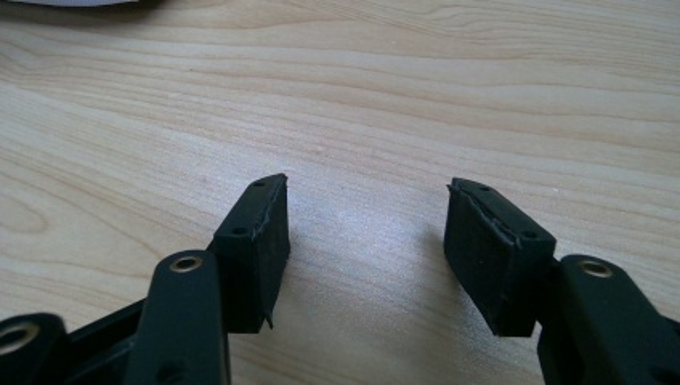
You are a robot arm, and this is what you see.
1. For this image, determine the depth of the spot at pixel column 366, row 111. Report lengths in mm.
136 mm
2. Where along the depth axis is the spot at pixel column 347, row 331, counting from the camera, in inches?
3.7 in
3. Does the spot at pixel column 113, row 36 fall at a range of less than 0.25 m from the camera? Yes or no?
yes
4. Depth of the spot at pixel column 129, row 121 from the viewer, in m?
0.131 m
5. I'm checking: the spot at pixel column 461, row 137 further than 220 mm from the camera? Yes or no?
no
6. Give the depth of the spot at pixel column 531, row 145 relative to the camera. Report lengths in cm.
12.9 cm
